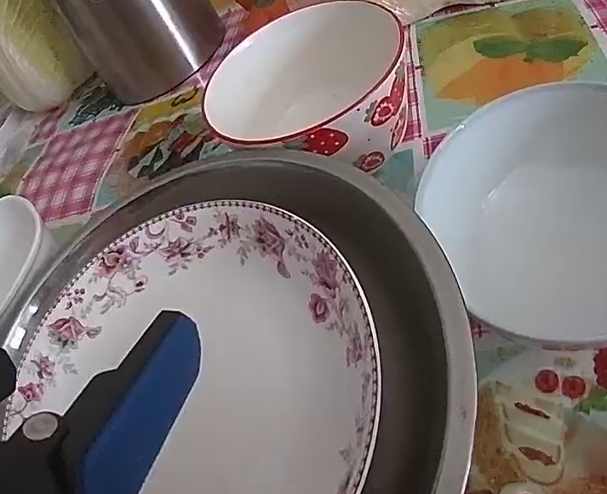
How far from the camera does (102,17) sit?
38.7 centimetres

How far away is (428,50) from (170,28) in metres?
0.23

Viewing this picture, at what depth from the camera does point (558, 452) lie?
166mm

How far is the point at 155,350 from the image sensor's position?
10.3 centimetres

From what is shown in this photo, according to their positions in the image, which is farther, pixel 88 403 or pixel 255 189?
pixel 255 189

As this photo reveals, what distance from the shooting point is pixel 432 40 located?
32.4 cm

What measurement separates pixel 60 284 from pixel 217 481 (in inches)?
5.03

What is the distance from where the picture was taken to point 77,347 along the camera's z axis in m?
0.24

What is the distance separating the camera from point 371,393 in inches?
5.87

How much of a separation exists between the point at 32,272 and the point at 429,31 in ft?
0.97

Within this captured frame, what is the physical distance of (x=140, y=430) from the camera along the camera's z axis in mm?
91

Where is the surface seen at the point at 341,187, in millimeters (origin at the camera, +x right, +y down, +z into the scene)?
(15, -23, 204)

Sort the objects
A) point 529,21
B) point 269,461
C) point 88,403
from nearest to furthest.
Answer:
1. point 88,403
2. point 269,461
3. point 529,21

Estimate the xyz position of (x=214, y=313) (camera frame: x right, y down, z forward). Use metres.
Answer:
(-0.040, 0.030, 0.233)

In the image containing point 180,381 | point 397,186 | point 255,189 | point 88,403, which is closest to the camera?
point 88,403

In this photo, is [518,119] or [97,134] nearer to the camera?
[518,119]

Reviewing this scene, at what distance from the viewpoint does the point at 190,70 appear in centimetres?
43.8

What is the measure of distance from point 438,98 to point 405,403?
20.9cm

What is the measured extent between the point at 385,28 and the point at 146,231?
0.16 metres

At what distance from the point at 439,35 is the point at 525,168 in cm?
16.3

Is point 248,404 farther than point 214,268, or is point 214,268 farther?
point 214,268

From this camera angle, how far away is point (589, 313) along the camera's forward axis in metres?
0.16

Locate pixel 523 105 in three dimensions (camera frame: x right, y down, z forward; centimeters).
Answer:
(9.1, -5.8, 19.8)
